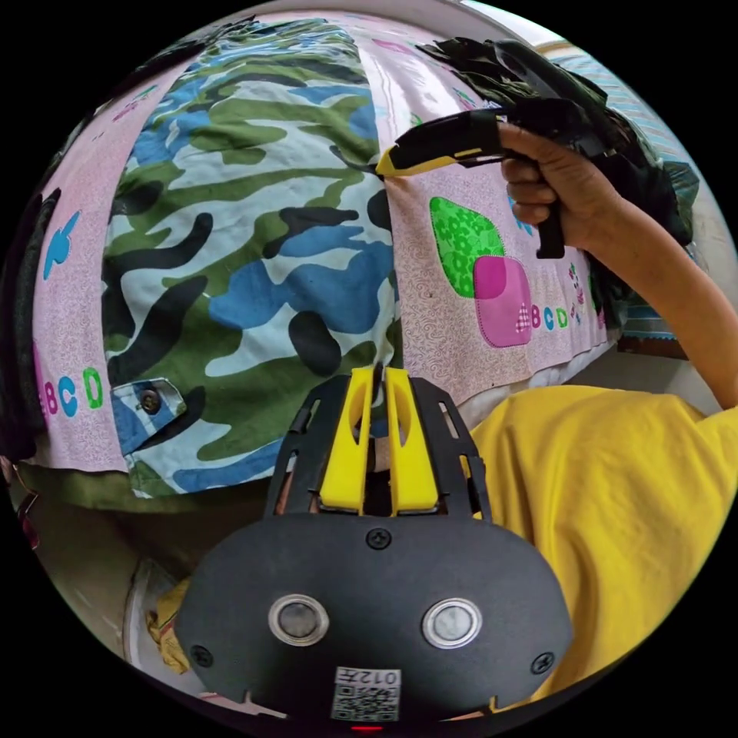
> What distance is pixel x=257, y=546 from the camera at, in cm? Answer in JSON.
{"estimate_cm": 4.2}
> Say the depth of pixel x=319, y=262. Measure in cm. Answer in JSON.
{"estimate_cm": 17.0}
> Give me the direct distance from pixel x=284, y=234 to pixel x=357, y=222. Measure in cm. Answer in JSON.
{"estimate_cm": 7.2}
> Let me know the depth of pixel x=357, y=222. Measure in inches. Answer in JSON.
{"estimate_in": 7.1}
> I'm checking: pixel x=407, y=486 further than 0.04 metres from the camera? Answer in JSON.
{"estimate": true}
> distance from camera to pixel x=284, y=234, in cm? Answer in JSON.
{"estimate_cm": 15.5}
